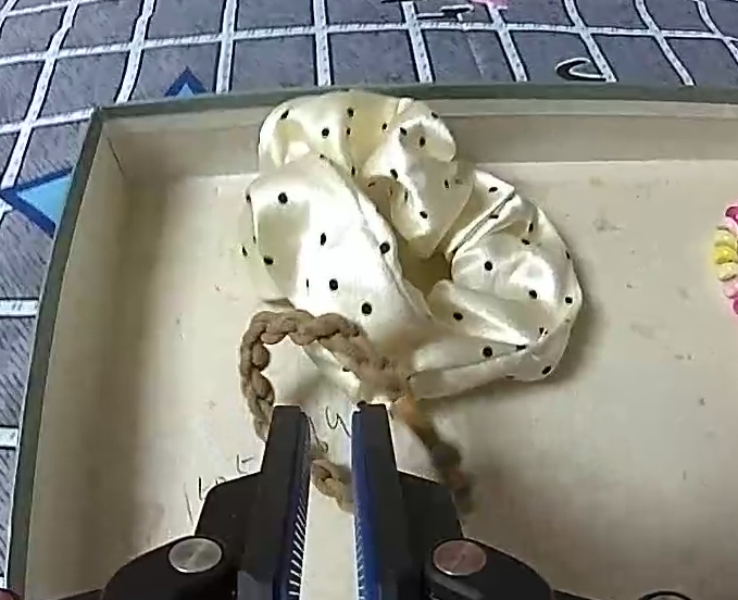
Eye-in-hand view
**Question:** Which one's further back, the surface at [377, 542] or the surface at [67, 477]?
a. the surface at [377, 542]
b. the surface at [67, 477]
**Answer:** b. the surface at [67, 477]

**Question:** Camera distance of the surface at [665, 567]?
a. 41.2 centimetres
b. 15.3 centimetres
c. 25.1 centimetres
**Answer:** b. 15.3 centimetres

**Question:** Determine whether the surface at [355, 151] is positioned farther from the camera than the surface at [277, 12].
a. Yes
b. No
**Answer:** b. No

**Question:** Now find how far the surface at [549, 309] is from the surface at [665, 567].
a. 14.7 centimetres
b. 27.8 centimetres
c. 4.1 centimetres
d. 7.7 centimetres
**Answer:** d. 7.7 centimetres

**Question:** What's the camera depth reading for the surface at [549, 309]?
a. 17.7 centimetres
b. 33.6 centimetres
**Answer:** a. 17.7 centimetres

**Question:** What's the distance from my viewpoint to the surface at [146, 408]?
a. 33.9 centimetres
b. 17.3 centimetres
**Answer:** b. 17.3 centimetres

